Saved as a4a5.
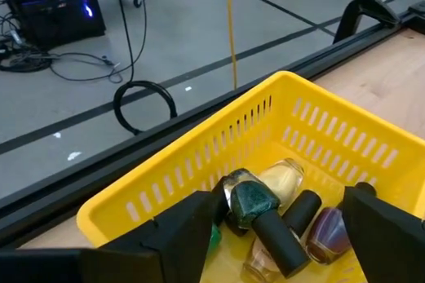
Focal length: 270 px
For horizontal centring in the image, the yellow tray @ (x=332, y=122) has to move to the left.
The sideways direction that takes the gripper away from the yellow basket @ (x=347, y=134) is left.
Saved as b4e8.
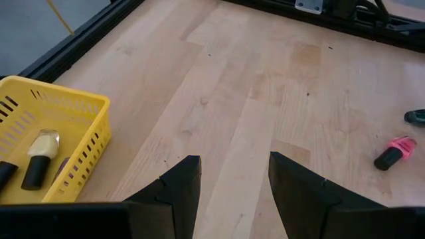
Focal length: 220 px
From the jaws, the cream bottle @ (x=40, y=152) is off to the left as seen in the photo.
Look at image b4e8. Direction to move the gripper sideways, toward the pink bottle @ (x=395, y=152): right.
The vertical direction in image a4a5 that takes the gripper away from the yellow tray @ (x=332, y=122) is down.
